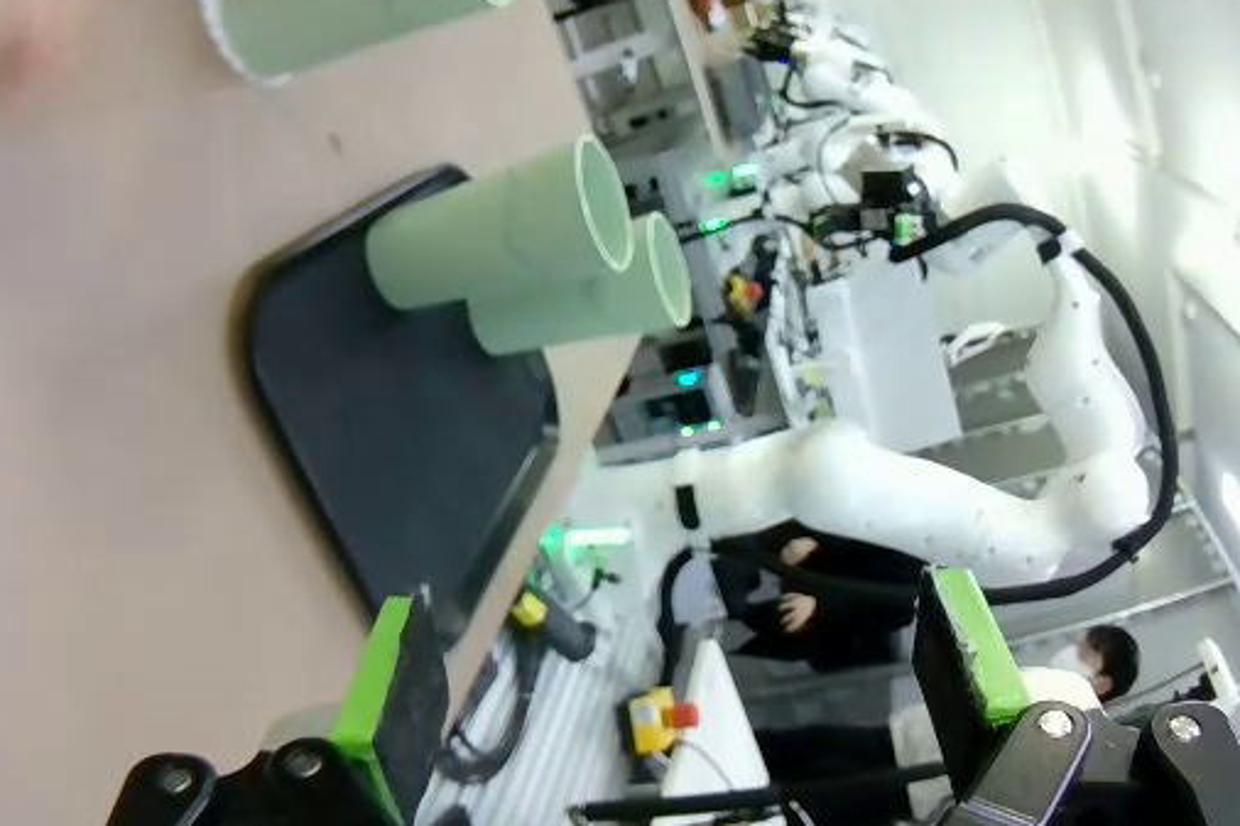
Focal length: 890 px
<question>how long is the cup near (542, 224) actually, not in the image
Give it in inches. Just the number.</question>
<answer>6.8</answer>
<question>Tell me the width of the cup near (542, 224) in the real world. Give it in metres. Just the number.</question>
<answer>0.073</answer>
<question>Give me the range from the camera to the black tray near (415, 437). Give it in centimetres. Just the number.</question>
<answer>57.9</answer>
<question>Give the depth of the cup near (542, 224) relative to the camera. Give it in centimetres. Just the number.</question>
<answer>52.4</answer>
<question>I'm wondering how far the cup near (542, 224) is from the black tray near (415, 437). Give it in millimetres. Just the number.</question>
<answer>172</answer>
